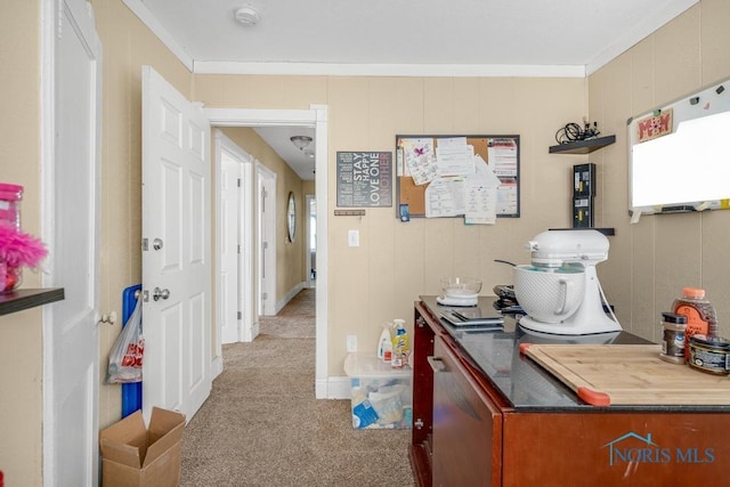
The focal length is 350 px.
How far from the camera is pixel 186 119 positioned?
2.15 meters

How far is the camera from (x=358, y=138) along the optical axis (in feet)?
8.41

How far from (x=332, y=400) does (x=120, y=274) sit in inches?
62.7

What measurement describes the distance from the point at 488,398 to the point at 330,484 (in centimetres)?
132

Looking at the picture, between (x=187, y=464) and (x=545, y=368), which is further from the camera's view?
(x=187, y=464)

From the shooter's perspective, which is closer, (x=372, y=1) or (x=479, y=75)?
(x=372, y=1)

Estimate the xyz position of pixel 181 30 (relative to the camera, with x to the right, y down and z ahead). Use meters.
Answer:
(-1.12, -1.31, 2.15)

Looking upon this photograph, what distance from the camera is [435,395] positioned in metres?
1.27

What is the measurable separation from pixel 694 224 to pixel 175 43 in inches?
124

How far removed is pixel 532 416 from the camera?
676 mm

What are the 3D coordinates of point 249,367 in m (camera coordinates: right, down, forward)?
(-1.02, 1.09, 3.10)

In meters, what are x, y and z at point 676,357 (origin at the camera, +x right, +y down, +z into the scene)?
(0.76, 0.28, 0.85)

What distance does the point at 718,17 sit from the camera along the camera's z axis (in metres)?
1.64

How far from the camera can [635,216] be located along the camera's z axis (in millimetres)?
2115

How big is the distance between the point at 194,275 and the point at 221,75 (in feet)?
4.74

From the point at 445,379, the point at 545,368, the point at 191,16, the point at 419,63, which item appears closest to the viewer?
the point at 545,368

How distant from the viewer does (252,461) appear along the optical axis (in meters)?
1.86

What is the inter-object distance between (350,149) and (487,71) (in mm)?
1154

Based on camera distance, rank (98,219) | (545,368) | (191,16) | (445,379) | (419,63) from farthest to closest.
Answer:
(419,63) → (191,16) → (98,219) → (445,379) → (545,368)

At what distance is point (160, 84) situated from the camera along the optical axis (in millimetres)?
1853

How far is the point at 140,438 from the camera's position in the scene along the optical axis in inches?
64.4

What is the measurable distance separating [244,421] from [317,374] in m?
0.57

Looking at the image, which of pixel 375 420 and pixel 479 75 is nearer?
pixel 375 420
